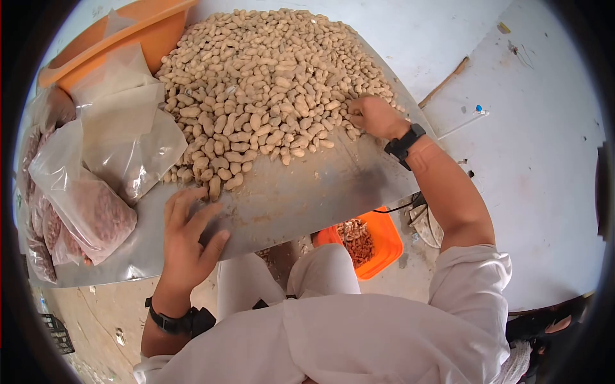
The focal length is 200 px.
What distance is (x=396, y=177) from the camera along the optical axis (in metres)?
0.40

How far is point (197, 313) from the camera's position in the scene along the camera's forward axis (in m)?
0.22

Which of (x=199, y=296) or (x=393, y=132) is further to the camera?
(x=199, y=296)

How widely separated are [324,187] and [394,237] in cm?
71.1

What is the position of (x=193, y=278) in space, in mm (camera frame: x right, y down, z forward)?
(-152, 112, 201)

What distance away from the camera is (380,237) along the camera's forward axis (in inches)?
38.87

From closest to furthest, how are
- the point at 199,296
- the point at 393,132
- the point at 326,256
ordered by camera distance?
1. the point at 393,132
2. the point at 326,256
3. the point at 199,296

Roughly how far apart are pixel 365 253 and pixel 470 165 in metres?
1.39

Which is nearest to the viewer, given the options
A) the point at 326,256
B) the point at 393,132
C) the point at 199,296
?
the point at 393,132

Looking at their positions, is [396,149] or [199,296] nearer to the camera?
[396,149]

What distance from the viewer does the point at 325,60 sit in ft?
1.49

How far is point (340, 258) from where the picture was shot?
1.921ft

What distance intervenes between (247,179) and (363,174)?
0.706 feet

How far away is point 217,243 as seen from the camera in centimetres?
23.1

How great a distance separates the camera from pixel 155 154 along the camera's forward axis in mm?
243

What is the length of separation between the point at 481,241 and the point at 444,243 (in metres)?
0.07

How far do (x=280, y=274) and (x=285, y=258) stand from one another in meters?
0.09

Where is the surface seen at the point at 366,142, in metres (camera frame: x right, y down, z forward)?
(0.119, -0.106, 0.403)

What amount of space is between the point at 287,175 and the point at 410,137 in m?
0.21

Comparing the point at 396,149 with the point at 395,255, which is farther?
the point at 395,255

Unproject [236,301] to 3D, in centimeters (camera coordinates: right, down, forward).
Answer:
(-20.0, 29.2, 43.4)

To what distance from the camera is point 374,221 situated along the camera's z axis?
100.1cm

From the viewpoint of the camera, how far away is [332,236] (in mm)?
801
